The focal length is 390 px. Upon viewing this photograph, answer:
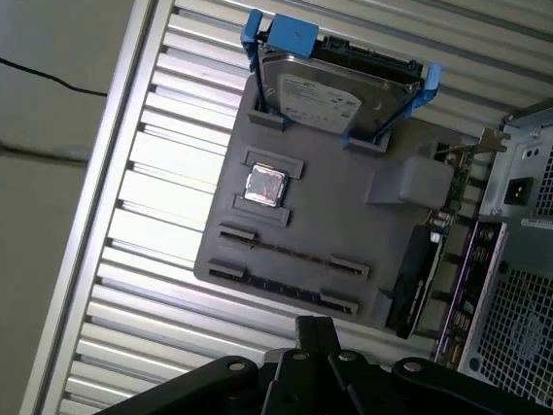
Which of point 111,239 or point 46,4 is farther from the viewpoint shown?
point 46,4

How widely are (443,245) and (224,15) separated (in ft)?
0.970

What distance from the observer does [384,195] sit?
0.304 m

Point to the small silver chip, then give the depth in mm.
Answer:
[265, 186], 359 mm

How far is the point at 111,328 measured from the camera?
385mm

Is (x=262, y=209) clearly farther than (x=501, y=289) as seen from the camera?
Yes

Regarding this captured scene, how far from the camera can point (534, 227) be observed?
0.280 metres

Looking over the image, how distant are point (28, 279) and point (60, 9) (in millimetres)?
834

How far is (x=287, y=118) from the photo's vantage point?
1.168ft

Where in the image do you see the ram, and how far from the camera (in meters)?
(289, 253), 0.367 meters

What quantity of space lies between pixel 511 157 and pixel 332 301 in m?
0.220

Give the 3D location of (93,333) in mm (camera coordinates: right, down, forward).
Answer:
(-182, 126, 384)

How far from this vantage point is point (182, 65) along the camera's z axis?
1.243 feet

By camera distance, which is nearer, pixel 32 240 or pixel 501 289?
pixel 501 289

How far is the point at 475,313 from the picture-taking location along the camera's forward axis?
320 millimetres

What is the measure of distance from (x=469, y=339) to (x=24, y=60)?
139.8 cm

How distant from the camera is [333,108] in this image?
290 millimetres

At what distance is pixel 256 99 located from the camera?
333 mm

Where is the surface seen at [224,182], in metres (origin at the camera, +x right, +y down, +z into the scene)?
(-0.049, -0.024, 0.370)

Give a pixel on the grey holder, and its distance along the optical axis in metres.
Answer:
(335,225), 0.370 metres
